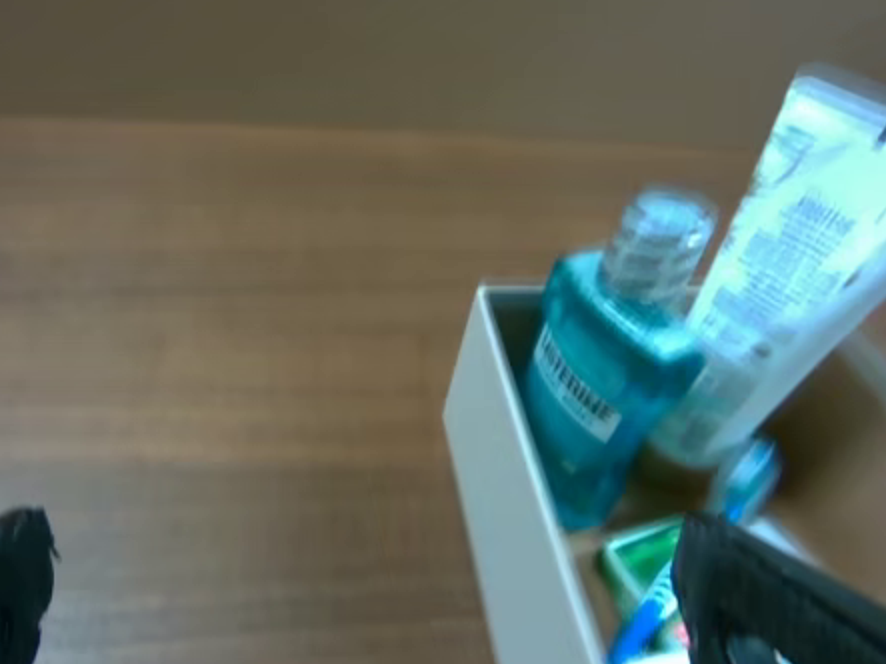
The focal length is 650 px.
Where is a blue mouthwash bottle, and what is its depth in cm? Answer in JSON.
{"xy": [617, 361], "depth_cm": 25.6}
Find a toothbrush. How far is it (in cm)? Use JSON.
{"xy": [747, 479], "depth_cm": 30.1}
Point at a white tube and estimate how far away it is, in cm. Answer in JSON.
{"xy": [879, 173], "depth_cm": 23.6}
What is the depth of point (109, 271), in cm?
45.0
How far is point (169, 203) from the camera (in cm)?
51.6
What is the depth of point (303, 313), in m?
0.43
